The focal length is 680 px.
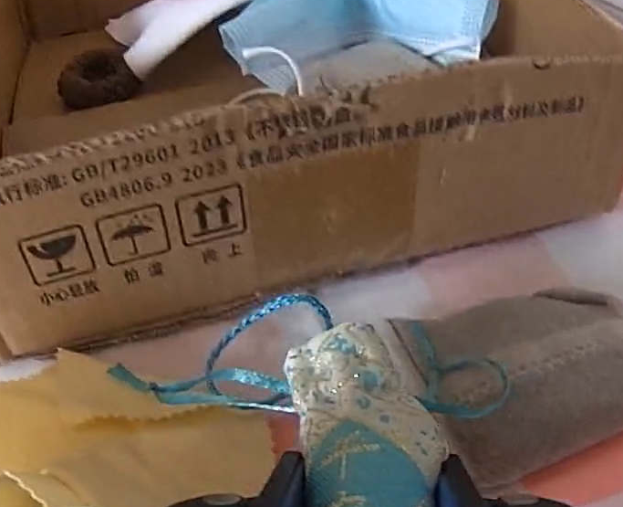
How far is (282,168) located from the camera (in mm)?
201

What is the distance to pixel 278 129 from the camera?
0.628 feet

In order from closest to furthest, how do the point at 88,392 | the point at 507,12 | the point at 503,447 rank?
the point at 503,447
the point at 88,392
the point at 507,12

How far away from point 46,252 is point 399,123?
11.2cm

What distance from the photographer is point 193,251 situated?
0.692 ft

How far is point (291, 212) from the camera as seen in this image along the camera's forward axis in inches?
8.40

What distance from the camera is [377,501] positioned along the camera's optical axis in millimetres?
123

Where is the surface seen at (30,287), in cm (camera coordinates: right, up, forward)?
(-8.7, -0.9, 19.8)

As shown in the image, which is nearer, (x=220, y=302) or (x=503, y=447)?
(x=503, y=447)

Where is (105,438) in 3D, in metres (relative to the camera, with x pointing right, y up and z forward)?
(-0.061, -0.053, 0.189)

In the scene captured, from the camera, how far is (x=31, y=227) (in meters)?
0.184

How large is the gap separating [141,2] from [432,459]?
34.7 centimetres

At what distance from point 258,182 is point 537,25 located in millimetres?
169

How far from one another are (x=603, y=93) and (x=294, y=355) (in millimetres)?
143

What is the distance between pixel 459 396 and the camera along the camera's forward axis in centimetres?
19.1

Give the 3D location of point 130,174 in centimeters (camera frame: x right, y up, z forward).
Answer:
(-5.0, 2.2, 18.5)

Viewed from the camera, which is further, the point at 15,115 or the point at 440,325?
the point at 15,115

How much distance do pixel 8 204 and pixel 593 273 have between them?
0.208m

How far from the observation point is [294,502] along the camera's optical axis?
11.6 centimetres

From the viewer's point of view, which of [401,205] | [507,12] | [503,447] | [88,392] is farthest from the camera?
[507,12]

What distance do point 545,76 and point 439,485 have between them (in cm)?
14.1

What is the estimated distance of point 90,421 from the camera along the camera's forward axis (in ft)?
0.641
